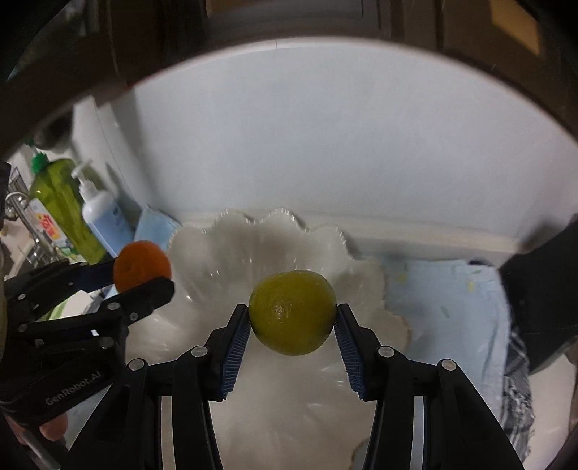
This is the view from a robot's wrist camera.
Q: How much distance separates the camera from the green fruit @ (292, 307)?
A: 4 in
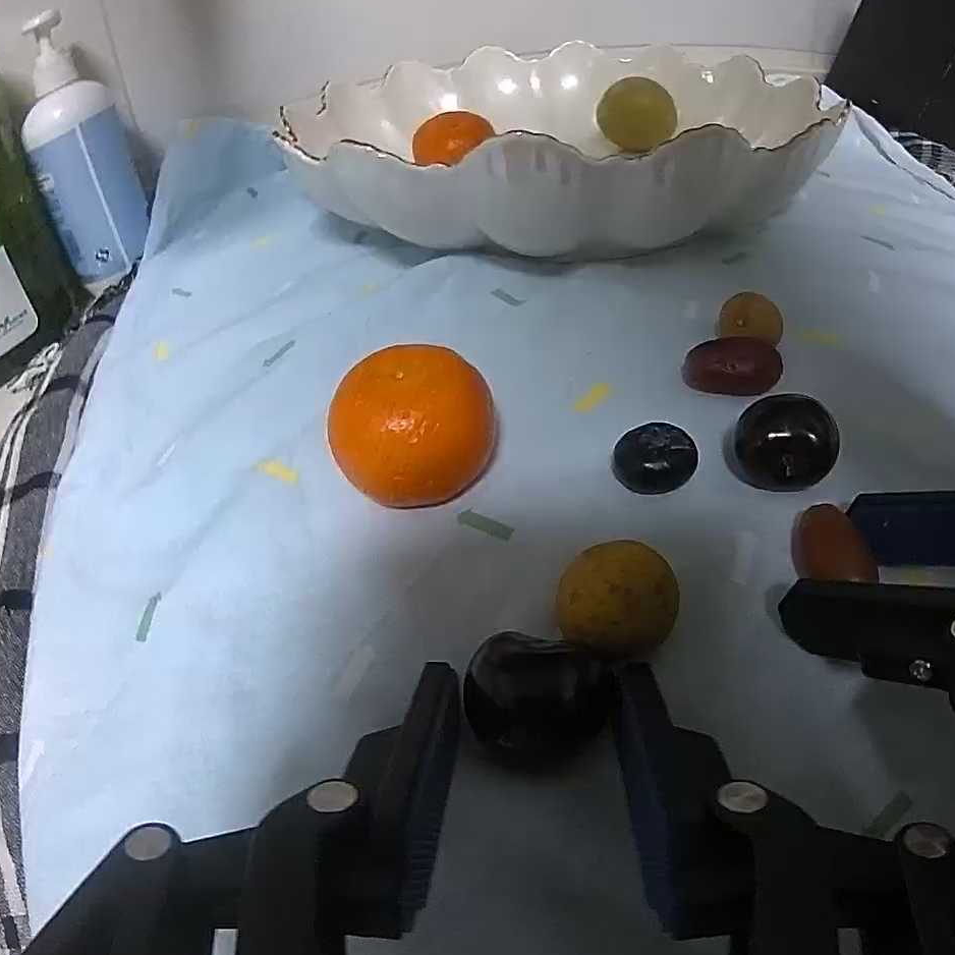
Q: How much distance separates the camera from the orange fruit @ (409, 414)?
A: 6 in
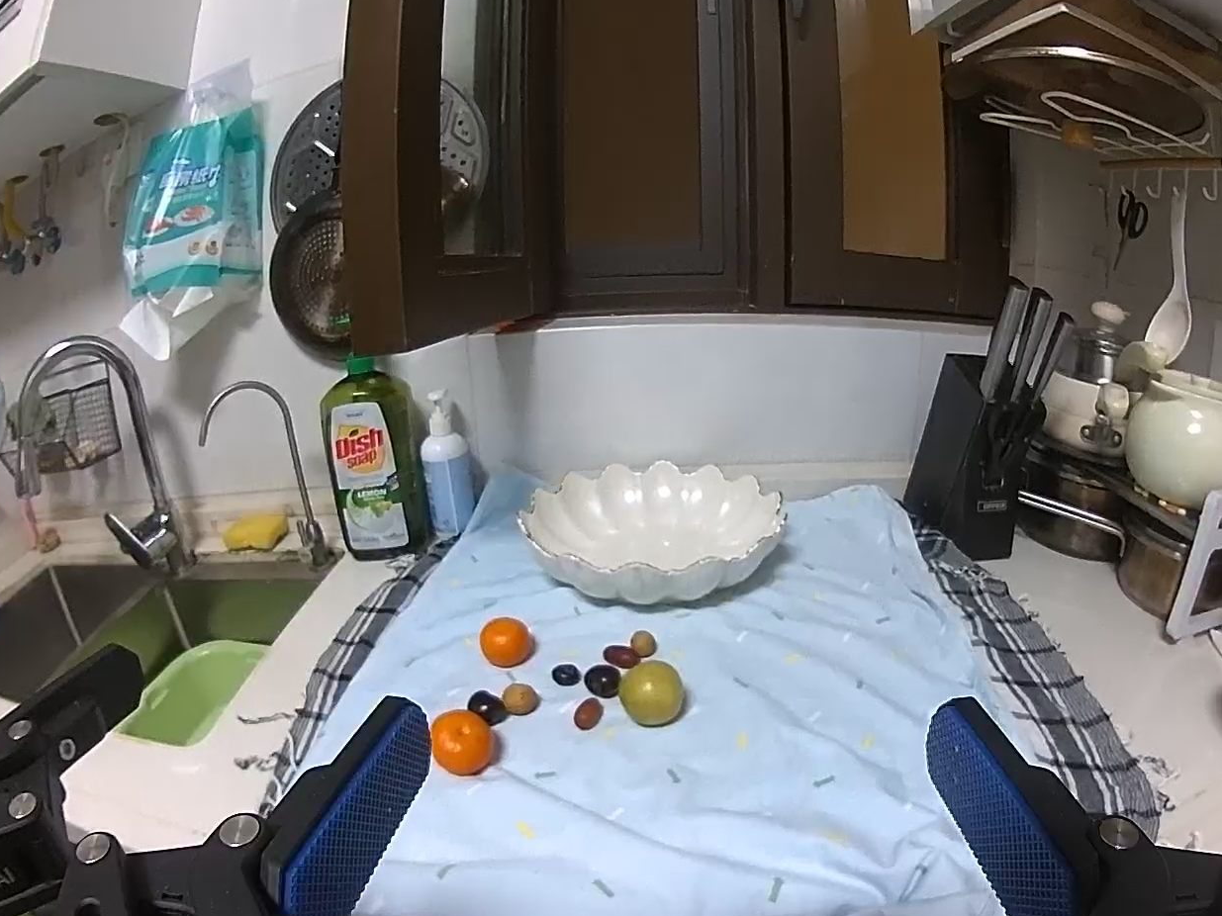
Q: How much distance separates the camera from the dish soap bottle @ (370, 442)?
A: 25 in
